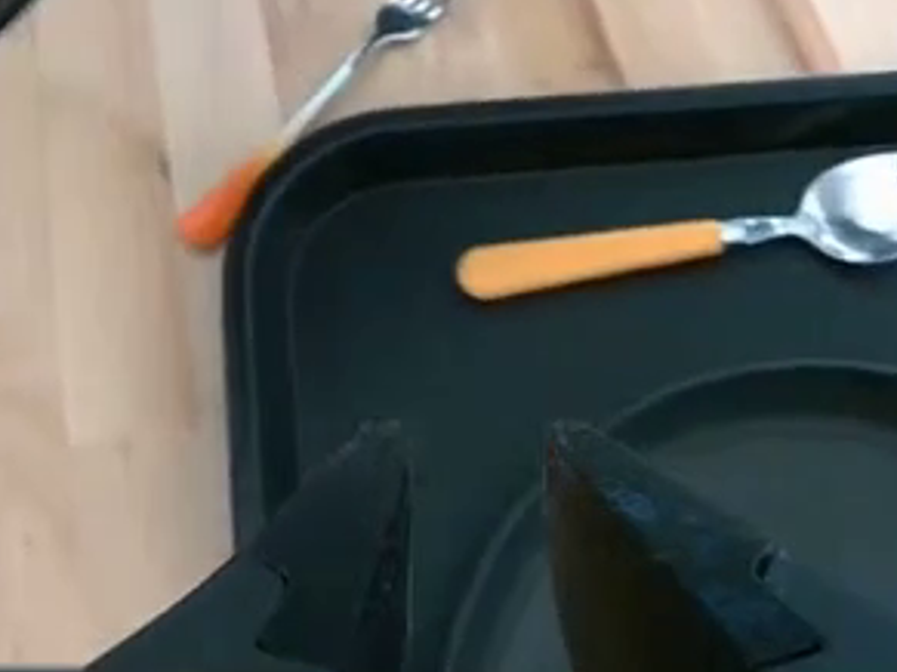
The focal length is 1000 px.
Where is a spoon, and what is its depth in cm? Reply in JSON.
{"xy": [889, 201], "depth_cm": 37.5}
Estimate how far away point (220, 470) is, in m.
0.341
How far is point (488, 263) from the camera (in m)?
0.366
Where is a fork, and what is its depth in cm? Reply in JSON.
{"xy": [411, 13], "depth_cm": 41.9}
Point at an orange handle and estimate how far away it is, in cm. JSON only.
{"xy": [547, 263], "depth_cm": 36.6}
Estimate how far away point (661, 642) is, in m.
0.077
